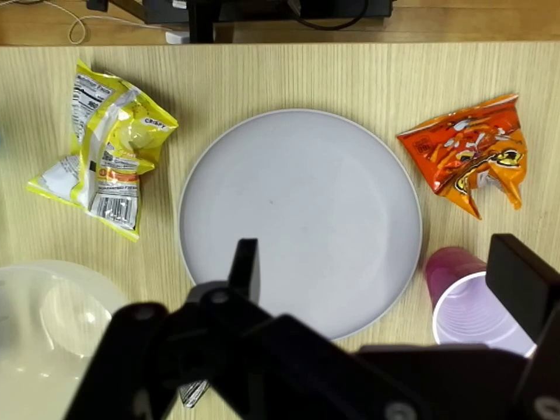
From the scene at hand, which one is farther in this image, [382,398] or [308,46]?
[308,46]

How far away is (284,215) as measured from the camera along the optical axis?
472mm

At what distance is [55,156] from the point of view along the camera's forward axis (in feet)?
1.61

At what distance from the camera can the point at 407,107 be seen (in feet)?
1.43

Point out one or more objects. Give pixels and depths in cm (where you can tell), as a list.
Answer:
- purple cup [462, 291]
- wood-pattern table [296, 76]: 44.1 cm
- gray plate [298, 198]: 46.6 cm

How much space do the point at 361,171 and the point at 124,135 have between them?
244 mm

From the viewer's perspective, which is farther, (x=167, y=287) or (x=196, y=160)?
(x=167, y=287)

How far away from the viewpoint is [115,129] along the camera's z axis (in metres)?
0.43

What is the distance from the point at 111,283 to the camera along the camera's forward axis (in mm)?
469

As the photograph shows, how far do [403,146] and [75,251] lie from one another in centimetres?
39.6

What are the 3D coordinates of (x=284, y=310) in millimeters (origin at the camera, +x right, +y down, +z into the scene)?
(6, 116, 497)

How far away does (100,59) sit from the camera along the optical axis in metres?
0.46

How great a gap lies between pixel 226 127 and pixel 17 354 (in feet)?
1.23

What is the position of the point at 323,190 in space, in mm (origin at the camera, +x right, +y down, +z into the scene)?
(47, -21, 460)

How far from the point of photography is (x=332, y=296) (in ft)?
1.59

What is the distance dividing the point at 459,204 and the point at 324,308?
0.19 metres

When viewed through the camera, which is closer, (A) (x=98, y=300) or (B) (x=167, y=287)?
(A) (x=98, y=300)

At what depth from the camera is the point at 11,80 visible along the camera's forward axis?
0.47 meters
